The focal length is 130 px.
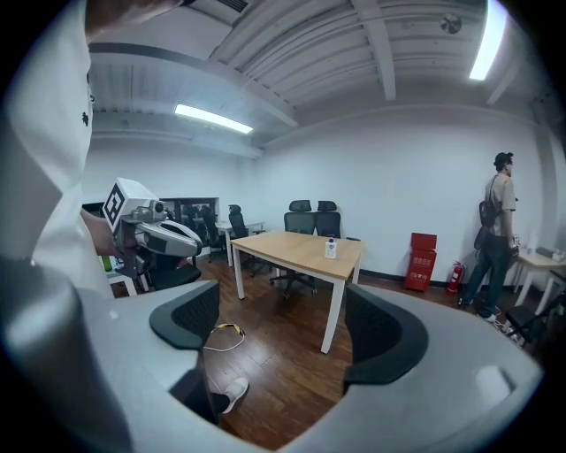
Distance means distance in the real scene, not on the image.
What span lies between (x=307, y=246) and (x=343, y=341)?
79.0 centimetres

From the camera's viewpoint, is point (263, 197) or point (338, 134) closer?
point (338, 134)

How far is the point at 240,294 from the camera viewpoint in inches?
49.47

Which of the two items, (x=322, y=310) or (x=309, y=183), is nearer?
(x=322, y=310)

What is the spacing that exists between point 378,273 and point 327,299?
878 millimetres

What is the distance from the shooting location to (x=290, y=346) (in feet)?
2.445

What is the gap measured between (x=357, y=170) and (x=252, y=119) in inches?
76.24

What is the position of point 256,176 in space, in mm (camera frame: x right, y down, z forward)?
(-562, -1033, 2716)

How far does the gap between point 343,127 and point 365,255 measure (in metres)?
1.772

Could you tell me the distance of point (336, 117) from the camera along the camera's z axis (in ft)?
4.812

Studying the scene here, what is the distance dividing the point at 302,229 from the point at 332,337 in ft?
3.838

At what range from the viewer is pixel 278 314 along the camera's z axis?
106.7 cm

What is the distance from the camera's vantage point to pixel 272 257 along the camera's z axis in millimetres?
831

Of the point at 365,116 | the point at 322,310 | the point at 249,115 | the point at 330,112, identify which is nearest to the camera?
the point at 322,310

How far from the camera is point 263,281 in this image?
1617mm

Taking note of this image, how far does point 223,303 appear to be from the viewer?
1179 mm

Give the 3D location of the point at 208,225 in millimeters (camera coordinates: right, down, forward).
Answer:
(-1264, 3, 2074)

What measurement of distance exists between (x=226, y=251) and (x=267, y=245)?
179.4cm

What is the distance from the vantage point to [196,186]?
85.04 inches

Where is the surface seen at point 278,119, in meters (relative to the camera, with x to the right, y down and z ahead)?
(-0.090, -1.827, 1.965)

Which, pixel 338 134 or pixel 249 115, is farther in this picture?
pixel 249 115

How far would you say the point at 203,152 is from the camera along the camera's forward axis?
2.125m

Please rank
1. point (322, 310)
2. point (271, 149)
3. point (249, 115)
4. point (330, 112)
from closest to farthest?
point (322, 310) < point (330, 112) < point (249, 115) < point (271, 149)
